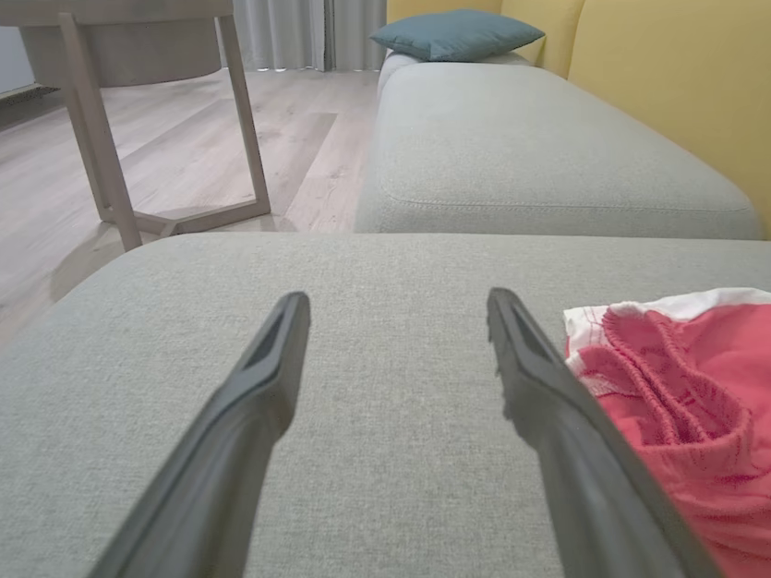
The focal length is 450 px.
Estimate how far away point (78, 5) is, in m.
0.709
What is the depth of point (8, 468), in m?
0.220
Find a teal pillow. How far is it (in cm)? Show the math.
Pixel: (459, 34)
Edge pixels: (371, 35), (543, 35)
Size in the image = 543 - 371 = 172 px
Real size ~ 64.4 cm
Distance = focal length * real size / size in the image = 450 * 64.4 / 172 = 168.5 cm
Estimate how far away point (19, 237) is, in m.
1.158
